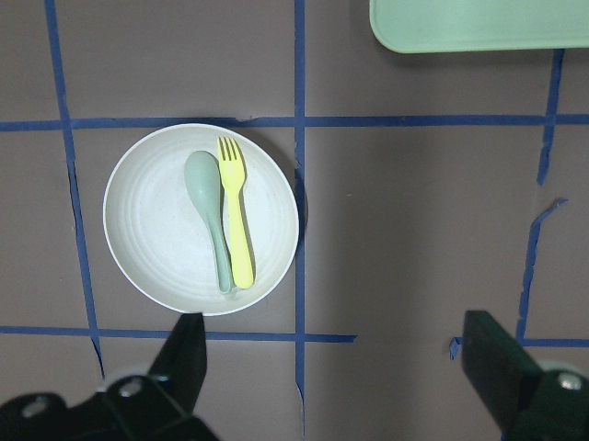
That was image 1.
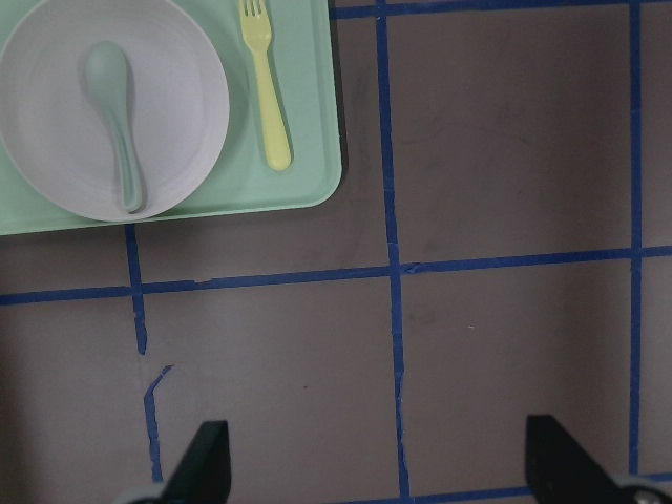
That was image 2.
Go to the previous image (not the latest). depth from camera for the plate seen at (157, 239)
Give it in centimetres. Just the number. 45.9
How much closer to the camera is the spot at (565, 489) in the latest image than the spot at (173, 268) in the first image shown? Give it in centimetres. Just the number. 34.5
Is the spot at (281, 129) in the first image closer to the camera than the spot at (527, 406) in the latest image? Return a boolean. true
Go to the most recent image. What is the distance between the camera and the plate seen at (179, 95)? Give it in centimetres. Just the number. 43.6
